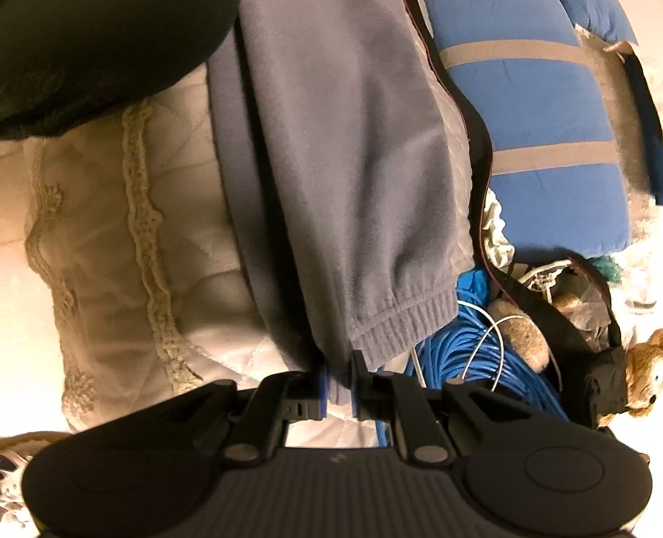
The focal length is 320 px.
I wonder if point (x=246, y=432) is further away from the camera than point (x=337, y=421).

no

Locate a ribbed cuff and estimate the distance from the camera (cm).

(x=407, y=332), 18.4 centimetres

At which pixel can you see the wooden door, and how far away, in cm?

I can't tell, because I don't see any wooden door.

